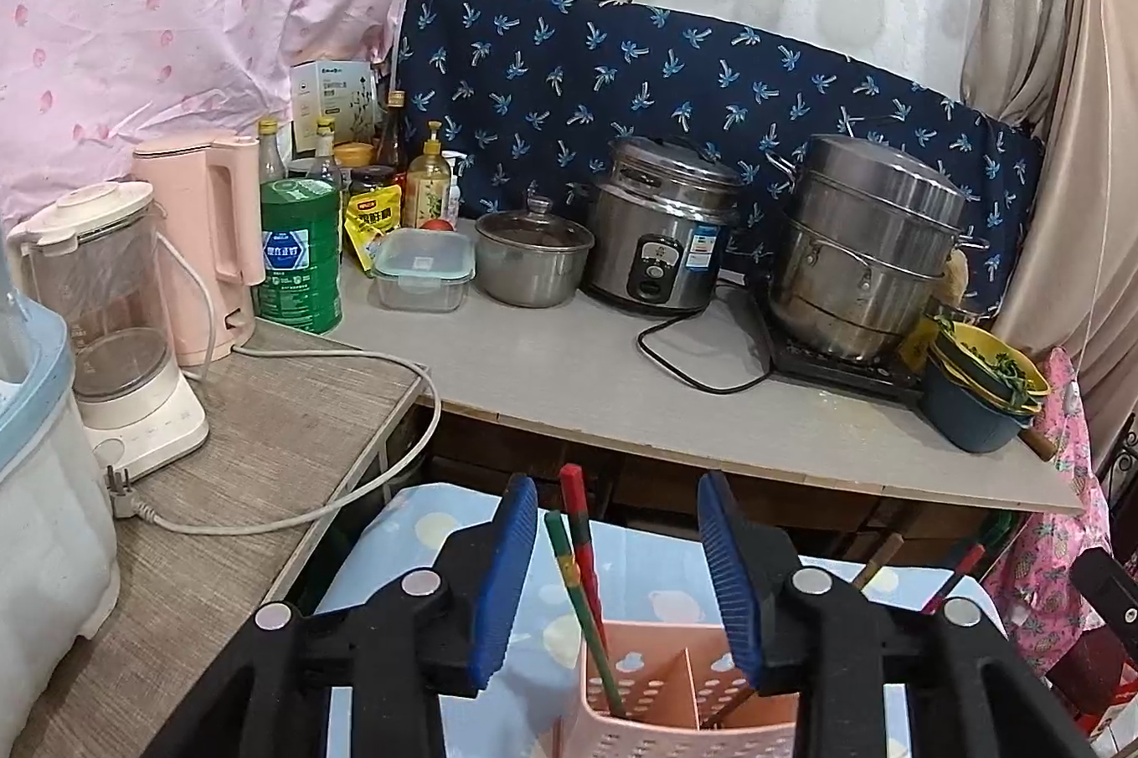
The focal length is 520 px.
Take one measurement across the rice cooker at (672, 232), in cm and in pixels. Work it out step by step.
True size ≈ 22.2 cm
Edge pixels: (594, 205), (724, 250)
Apparent size = √((724 − 594)² + (250 − 205)²) = 138 px
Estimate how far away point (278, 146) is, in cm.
70.3
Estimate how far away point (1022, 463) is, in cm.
67.6
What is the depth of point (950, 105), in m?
0.838
